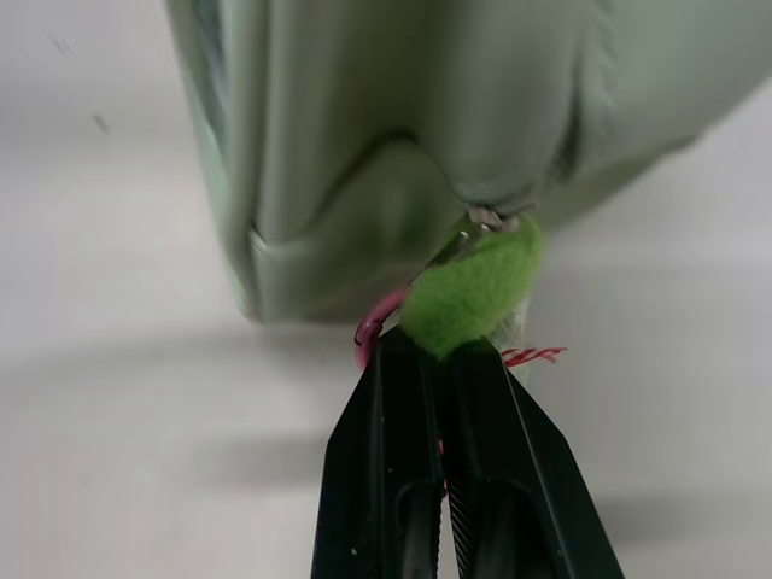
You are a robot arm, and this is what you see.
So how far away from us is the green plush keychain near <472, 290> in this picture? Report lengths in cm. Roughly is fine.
7 cm
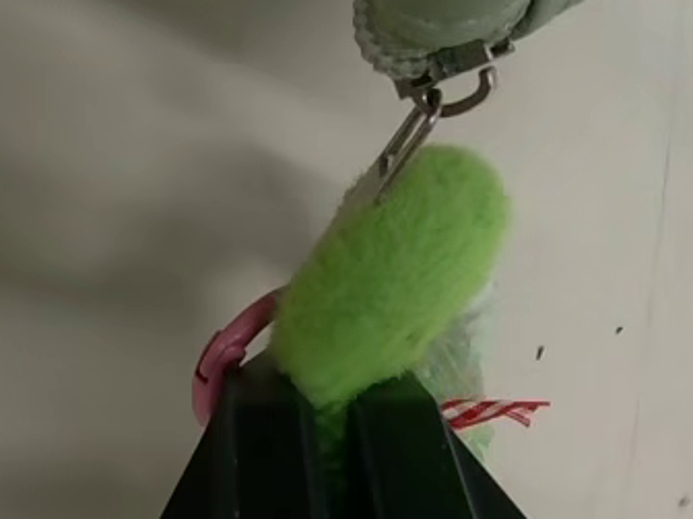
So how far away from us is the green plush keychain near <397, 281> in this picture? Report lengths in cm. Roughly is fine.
8 cm
